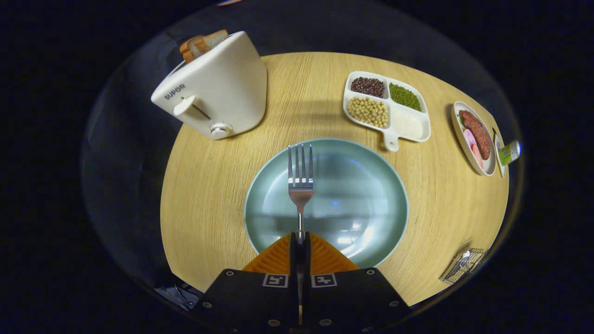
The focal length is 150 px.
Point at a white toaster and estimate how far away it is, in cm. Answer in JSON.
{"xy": [211, 92], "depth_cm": 12.4}
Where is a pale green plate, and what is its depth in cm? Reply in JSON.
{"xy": [355, 212], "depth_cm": 17.8}
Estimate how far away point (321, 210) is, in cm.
18.5
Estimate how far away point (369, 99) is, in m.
0.21
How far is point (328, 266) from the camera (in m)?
0.08
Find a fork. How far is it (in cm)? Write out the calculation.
Position in the image: (306, 193)
Endpoints: (289, 194), (312, 194)
Span in pixels = 312 - 289 = 23 px
Physical span ≈ 2.3 cm
Depth = focal length * physical span / span in pixels = 150 * 2.3 / 23 = 15.0 cm
